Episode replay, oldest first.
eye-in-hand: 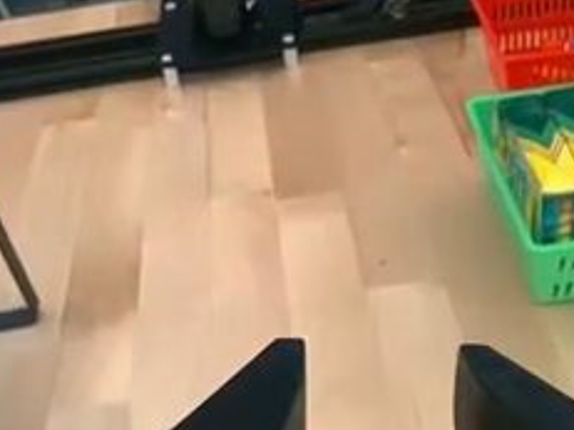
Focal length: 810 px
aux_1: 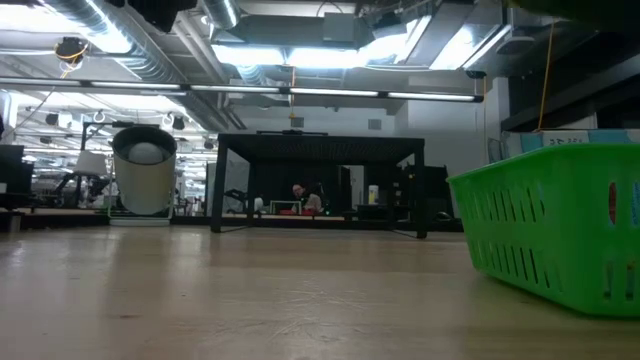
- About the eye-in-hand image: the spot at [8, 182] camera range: 0.64 m
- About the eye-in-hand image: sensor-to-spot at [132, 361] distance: 0.48 m
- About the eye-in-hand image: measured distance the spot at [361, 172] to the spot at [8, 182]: 0.28 m
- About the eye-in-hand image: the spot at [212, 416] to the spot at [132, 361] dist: 0.41 m
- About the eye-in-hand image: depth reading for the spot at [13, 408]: 0.46 m
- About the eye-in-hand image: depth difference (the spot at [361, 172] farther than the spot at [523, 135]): 0.10 m
